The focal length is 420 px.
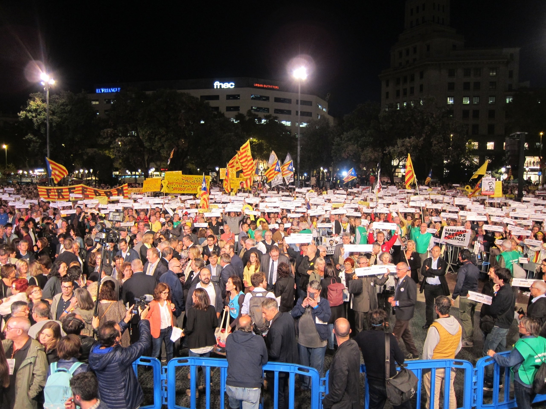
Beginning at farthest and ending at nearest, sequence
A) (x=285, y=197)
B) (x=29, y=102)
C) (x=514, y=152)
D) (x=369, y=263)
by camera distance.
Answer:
(x=29, y=102) > (x=514, y=152) > (x=285, y=197) > (x=369, y=263)

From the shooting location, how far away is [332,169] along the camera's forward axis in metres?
50.8

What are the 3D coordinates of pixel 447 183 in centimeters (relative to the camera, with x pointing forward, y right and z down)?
(3853, 1606, -189)

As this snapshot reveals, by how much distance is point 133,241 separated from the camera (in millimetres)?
11898

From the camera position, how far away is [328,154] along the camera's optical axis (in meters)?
51.5

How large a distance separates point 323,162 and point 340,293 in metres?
46.1

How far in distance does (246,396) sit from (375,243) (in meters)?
5.54

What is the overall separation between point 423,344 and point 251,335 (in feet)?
13.5

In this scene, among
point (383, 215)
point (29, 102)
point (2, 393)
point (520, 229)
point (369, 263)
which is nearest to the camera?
point (2, 393)

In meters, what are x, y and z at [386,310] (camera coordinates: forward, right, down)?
(8.86, 2.41, 2.24)

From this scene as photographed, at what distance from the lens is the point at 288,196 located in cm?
2141

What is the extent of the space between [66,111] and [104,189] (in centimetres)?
2467

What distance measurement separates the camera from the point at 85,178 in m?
64.8

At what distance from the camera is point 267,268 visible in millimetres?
8422

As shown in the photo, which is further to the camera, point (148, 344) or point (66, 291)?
point (66, 291)

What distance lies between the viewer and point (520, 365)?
4766 mm

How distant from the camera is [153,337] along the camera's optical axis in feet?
19.5

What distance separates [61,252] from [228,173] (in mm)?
11079

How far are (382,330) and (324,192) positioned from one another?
819 inches

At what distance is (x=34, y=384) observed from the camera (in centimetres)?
434

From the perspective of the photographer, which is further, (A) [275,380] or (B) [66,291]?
(B) [66,291]

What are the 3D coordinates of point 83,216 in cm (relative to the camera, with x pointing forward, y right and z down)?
(1520, -689, 42)
